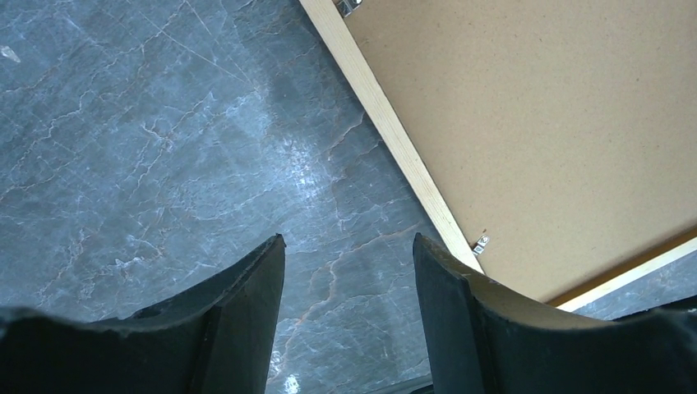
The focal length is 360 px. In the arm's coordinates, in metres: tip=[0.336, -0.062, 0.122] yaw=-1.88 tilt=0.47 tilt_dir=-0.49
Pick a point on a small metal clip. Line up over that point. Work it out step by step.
Small metal clip: pixel (482, 241)
Spot straight below the gripper: (336, 160)
Offset right in the image ≈ 0.120 m
Offset up in the image ≈ -0.075 m
Image right, in the arm's axes = (cos(yaw), sin(yaw)) = (cos(-1.88), sin(-1.88)) = (-0.304, -0.953)
Image up, in the arm's axes = (-sin(yaw), cos(yaw)) = (0.953, -0.304)
Move = offset right * image right + offset up * image up = 0.120 * (-0.304, -0.953) + (-0.075) * (0.953, -0.304) = (-0.108, -0.092) m
Goal = tip + move = (0.336, -0.062) + (-0.108, -0.092) = (0.228, -0.154) m
Distance to move = sqrt((-0.108)^2 + (-0.092)^2) = 0.142 m
Lined up to begin with (within 0.02 m)? 0.142 >= 0.02, so no
